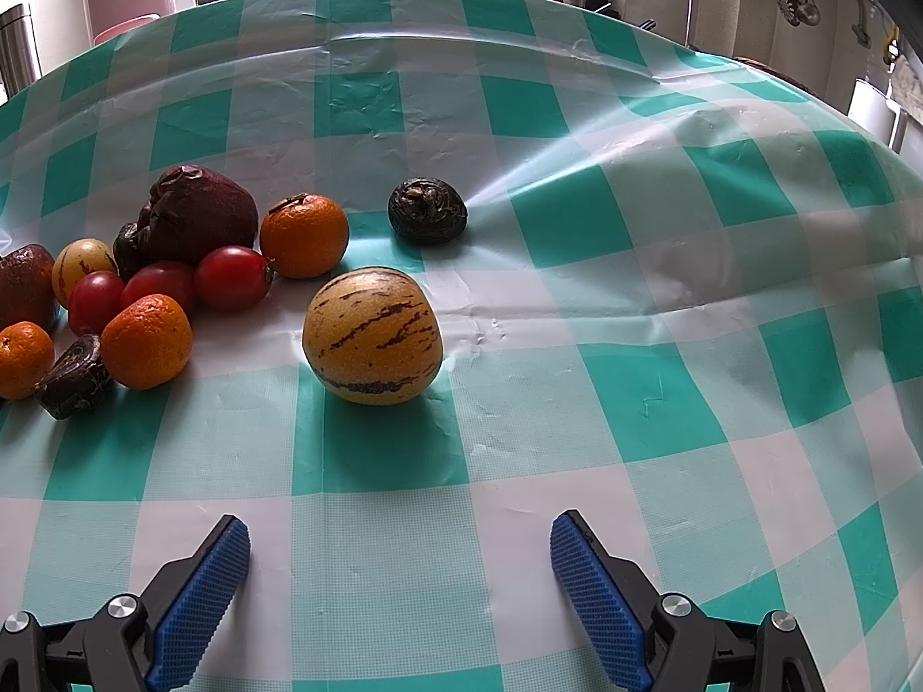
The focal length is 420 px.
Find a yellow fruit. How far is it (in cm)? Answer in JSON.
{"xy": [371, 337], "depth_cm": 11.8}
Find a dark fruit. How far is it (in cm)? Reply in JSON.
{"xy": [427, 212], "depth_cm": 19.6}
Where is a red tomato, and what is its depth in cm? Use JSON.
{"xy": [231, 276], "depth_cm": 16.4}
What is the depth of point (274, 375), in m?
0.157
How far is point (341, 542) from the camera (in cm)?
11.8
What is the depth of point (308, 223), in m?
0.172
